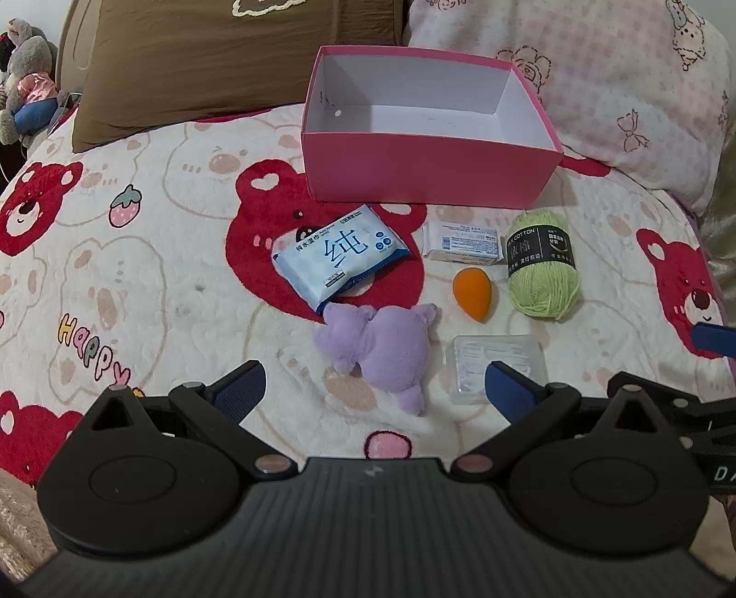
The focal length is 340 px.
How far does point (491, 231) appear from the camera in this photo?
37.1cm

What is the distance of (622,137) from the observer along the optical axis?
16.19 inches

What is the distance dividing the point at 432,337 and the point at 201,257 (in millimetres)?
267

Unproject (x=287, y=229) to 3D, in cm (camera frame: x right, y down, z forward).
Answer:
(-9.6, -6.2, 37.7)

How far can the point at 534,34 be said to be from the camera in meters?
0.373

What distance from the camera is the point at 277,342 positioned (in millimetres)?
312

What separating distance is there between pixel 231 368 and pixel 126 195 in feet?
1.089

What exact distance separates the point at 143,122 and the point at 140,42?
0.160 m

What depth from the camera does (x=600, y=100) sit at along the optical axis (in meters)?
0.398

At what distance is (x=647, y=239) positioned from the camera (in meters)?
0.395

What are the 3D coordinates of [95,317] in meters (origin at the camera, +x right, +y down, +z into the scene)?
(-0.325, 0.039, 0.306)

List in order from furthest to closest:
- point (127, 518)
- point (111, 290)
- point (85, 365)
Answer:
point (111, 290), point (85, 365), point (127, 518)

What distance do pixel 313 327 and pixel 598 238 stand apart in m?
0.386

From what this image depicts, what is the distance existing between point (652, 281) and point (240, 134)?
631 mm

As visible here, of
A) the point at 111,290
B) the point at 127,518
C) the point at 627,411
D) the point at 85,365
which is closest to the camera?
the point at 127,518

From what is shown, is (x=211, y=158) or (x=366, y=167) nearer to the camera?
(x=366, y=167)

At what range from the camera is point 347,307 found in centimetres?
30.3

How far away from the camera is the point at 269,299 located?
332 mm

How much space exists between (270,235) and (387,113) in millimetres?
266

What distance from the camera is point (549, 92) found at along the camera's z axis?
42.4cm

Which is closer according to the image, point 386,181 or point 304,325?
point 304,325

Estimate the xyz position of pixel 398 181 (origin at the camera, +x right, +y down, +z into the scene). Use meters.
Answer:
(0.029, -0.113, 0.367)

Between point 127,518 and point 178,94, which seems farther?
point 178,94
